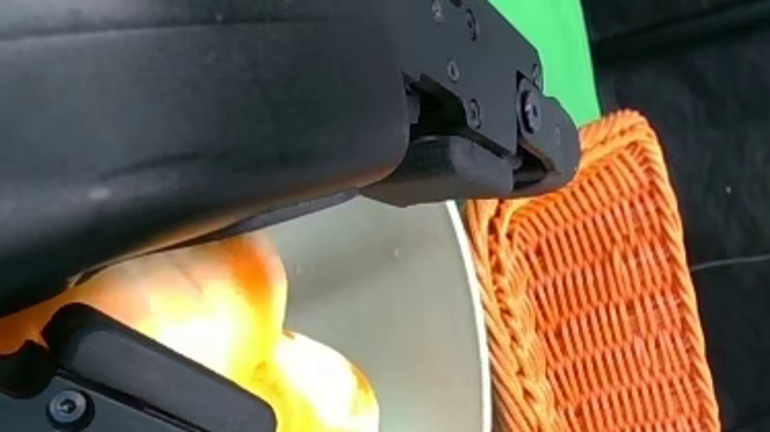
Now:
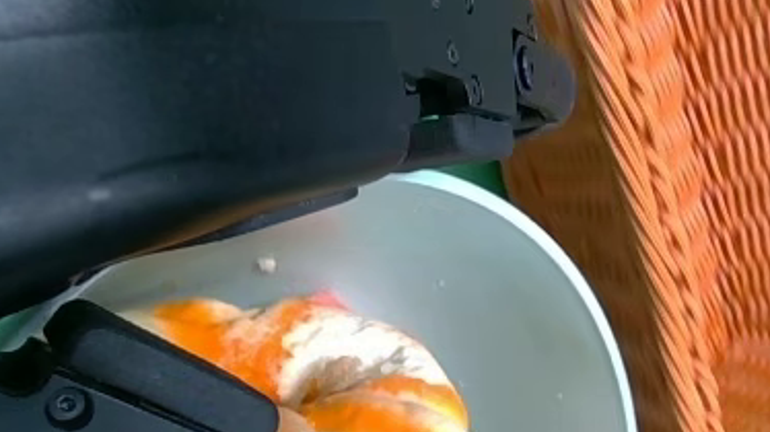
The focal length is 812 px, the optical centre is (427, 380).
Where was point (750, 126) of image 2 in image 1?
[602, 390]
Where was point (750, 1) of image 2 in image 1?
[594, 292]
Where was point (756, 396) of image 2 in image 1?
out of view
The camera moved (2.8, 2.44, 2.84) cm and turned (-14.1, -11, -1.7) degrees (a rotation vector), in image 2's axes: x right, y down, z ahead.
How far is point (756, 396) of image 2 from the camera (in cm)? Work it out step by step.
In image 1: out of view, so can't triangulate
Depth ≈ 41.8 cm
